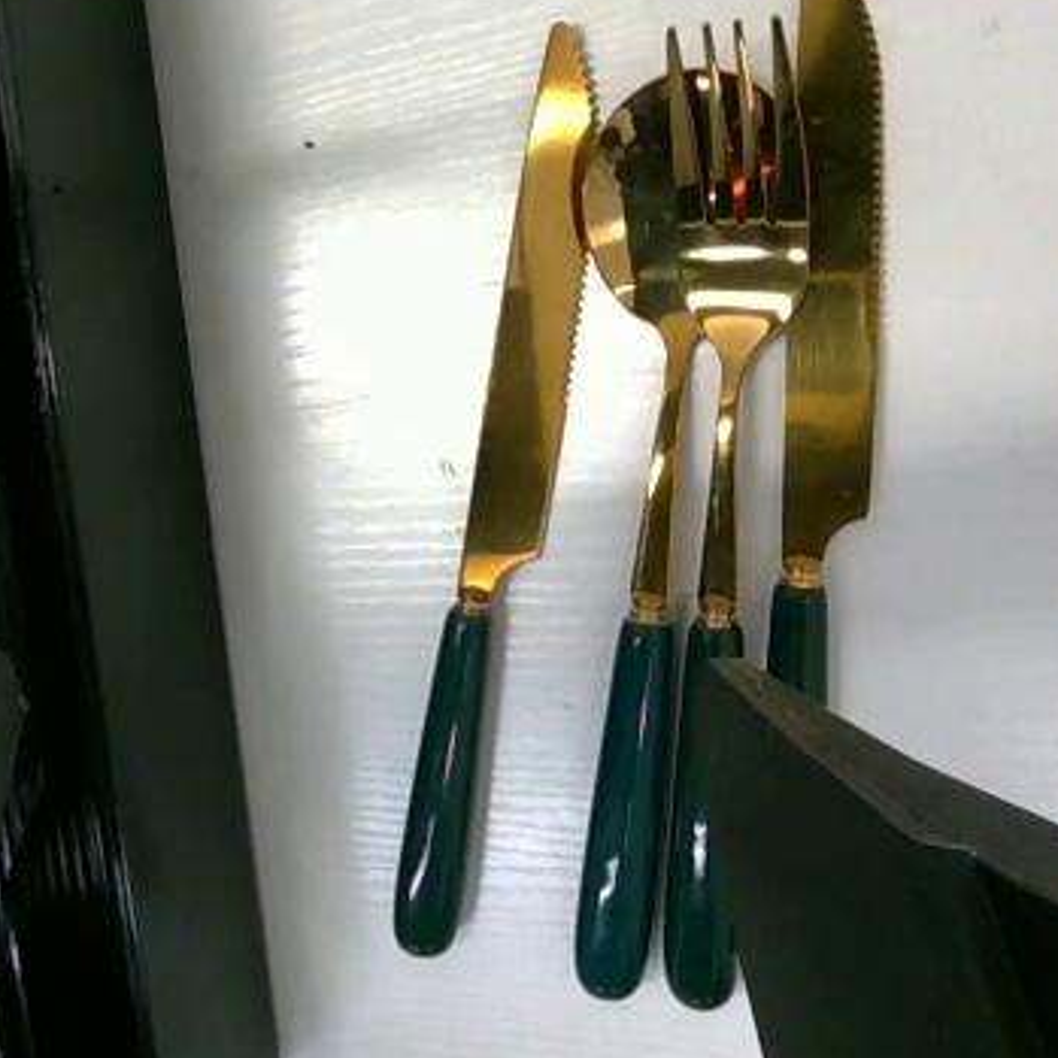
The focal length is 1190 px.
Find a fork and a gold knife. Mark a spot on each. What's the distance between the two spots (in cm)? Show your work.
Fork: pixel (744, 216), depth: about 21.3 cm
Gold knife: pixel (838, 322), depth: about 21.5 cm
Gap in the image plane: about 2.6 cm
Depth gap = 21.5 - 21.3 = 0.2 cm
Straight-line distance = sqrt(gap in the image plane^2 + depth gap^2) = sqrt(2.6^2 + 0.2^2) = 2.6 cm
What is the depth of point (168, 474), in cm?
25.9
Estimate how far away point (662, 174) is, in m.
0.21
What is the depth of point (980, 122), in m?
0.20
